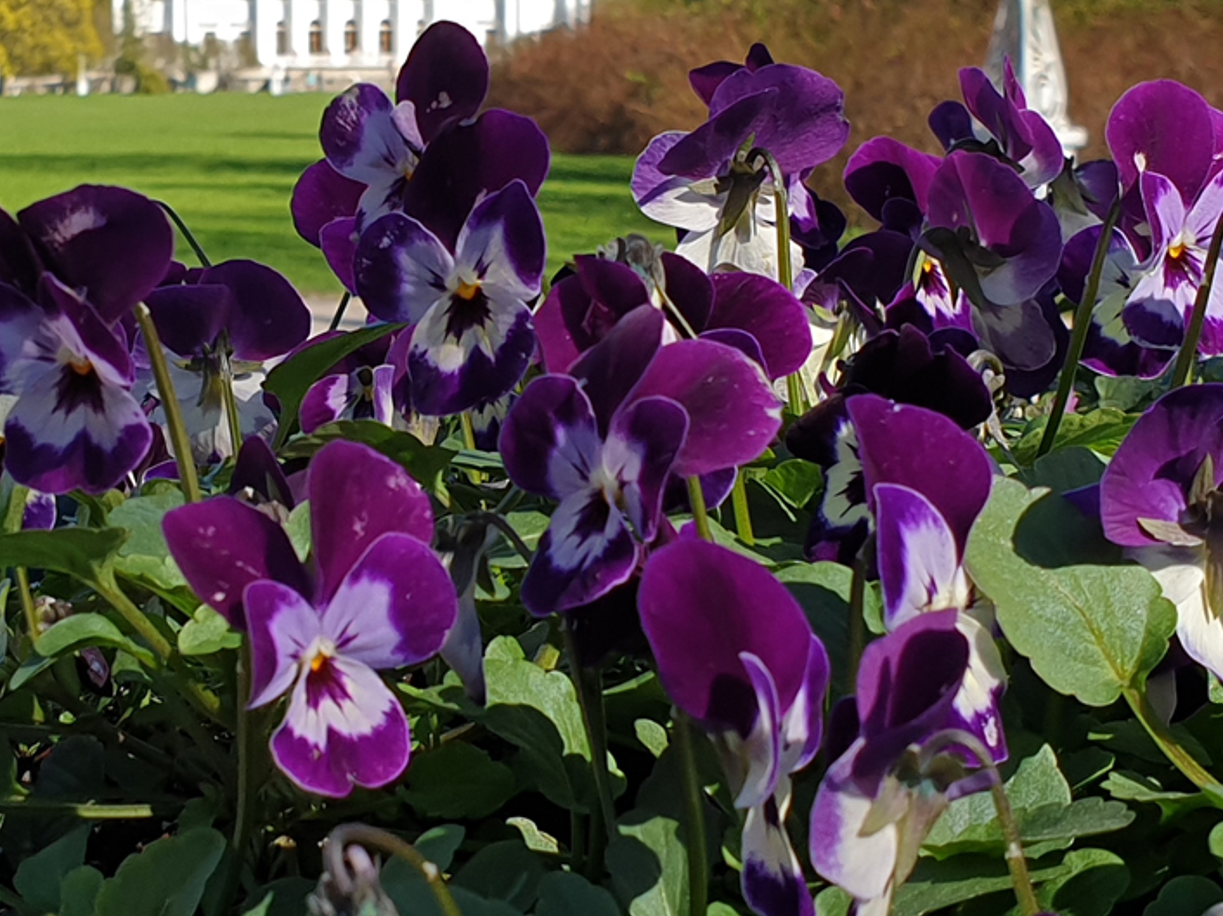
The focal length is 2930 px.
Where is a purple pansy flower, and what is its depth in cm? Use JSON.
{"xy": [326, 612], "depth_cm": 50.7}
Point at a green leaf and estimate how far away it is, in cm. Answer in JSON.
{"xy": [1067, 606], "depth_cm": 51.5}
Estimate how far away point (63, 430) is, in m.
0.520
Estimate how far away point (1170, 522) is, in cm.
51.5
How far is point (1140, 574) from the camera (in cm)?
51.5
